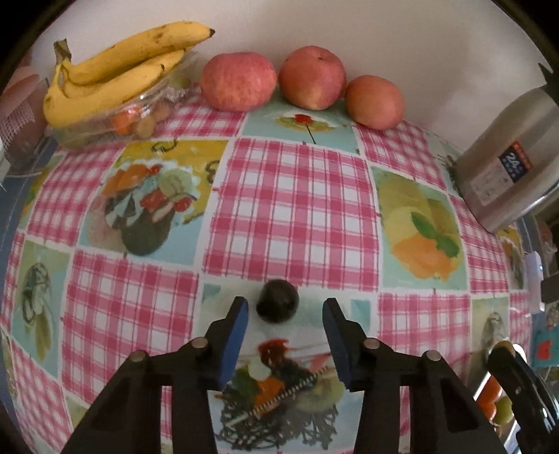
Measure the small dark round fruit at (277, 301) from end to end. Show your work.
Real size: about 2.2 cm
Edge pixels: (260, 295), (297, 308)
Size in pixels = sqrt((297 - 260)^2 + (308 - 295)^2) = 39 px
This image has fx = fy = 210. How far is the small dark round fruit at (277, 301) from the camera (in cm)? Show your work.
Depth = focal length * real size / size in pixels = 210 * 2.2 / 39 = 11.8 cm
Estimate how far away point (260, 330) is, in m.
0.124
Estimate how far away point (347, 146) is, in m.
0.188
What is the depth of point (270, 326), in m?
0.126
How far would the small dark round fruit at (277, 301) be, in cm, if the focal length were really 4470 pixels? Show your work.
Depth = focal length * real size / size in pixels = 4470 * 2.2 / 39 = 252.2 cm
